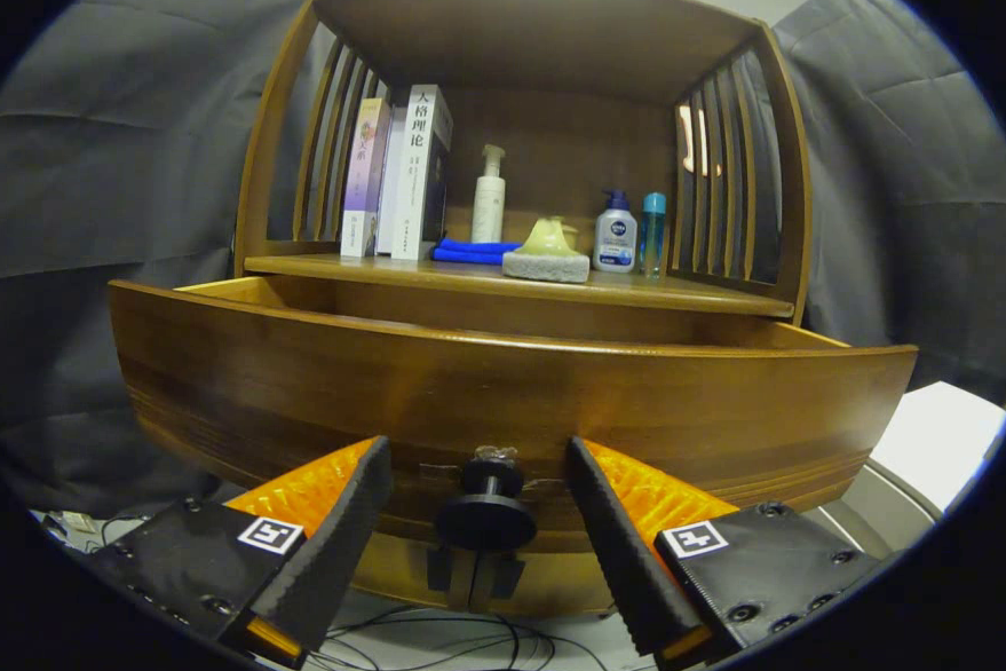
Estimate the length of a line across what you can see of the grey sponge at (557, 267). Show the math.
Physical size ≈ 7.3 cm
Edge pixels: (502, 264), (589, 269)
Size in the image = √((589 - 502)² + (269 - 264)²) = 87 px
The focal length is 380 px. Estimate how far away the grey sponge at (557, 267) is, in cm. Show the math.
Distance = focal length · physical size / size in the image = 380 · 7.3 / 87 = 31.9 cm
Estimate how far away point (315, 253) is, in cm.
44.8
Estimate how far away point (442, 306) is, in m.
0.37
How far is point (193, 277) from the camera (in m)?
0.66
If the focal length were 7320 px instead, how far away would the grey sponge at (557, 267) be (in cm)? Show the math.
Distance = focal length · physical size / size in the image = 7320 · 7.3 / 87 = 614.2 cm
